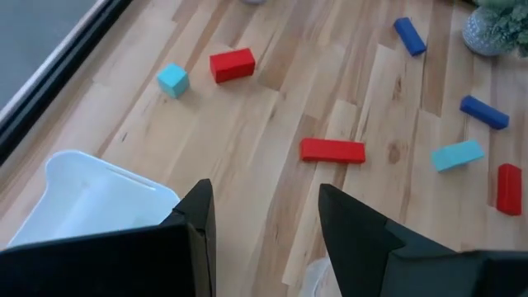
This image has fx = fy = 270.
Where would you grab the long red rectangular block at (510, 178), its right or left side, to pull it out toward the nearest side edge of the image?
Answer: Right.
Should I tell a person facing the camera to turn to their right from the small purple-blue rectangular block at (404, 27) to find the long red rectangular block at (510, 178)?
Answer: No.
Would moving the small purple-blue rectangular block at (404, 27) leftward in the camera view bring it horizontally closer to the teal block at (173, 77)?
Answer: Yes.
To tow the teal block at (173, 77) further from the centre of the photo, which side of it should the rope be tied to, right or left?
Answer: Left.
